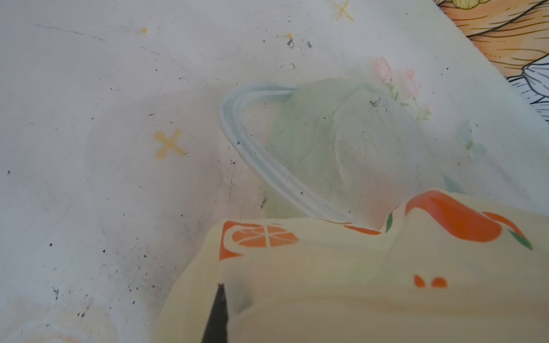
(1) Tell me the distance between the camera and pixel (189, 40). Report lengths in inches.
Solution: 7.6
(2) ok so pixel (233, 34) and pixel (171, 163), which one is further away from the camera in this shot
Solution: pixel (233, 34)
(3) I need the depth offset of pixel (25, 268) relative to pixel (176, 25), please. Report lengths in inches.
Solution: -2.3
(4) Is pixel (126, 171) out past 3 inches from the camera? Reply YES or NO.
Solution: YES
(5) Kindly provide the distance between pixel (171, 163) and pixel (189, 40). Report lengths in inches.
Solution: 3.6
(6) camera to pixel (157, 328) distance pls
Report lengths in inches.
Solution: 6.1
